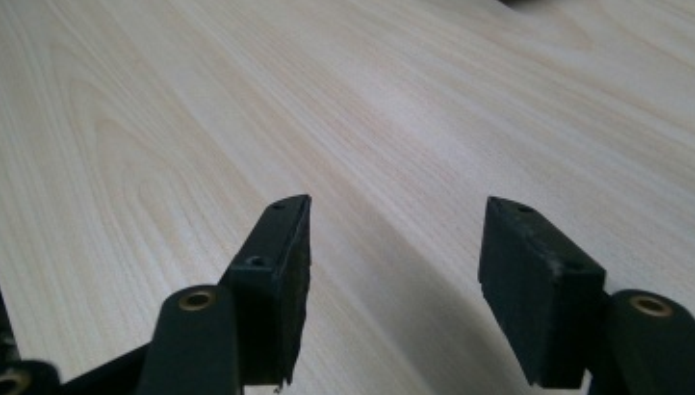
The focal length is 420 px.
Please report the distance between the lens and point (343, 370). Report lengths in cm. 13.0 centimetres.
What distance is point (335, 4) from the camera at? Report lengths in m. 0.204 metres.
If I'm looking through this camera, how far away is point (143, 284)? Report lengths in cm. 16.1 centimetres.
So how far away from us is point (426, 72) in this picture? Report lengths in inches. 6.8 inches.
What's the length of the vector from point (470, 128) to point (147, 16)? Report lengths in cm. 19.5 centimetres.
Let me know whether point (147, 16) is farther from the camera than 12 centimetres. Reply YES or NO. YES.
